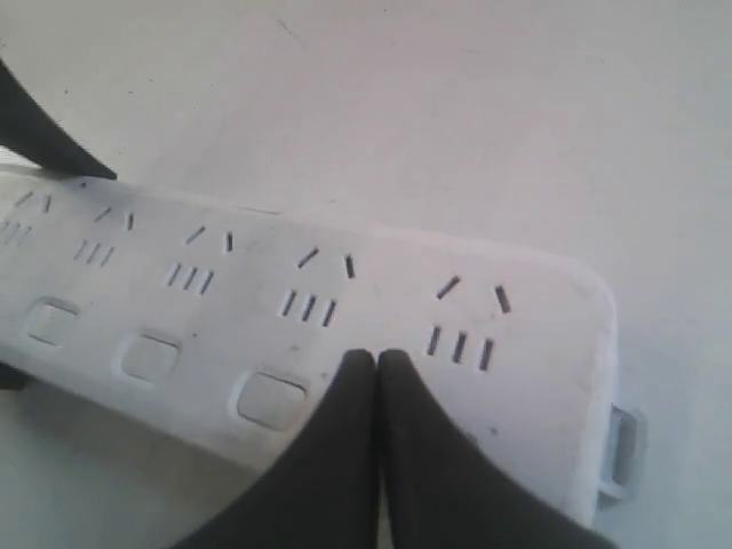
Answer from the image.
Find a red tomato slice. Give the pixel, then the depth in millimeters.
I don't see the red tomato slice anywhere in the frame.

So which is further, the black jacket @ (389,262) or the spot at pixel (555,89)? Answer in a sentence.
This image doesn't seem to have a black jacket in it.

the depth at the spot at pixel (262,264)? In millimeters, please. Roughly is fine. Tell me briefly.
Maybe 146 millimeters.

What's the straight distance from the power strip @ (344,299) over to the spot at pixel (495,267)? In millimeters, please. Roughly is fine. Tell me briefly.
approx 36 millimeters

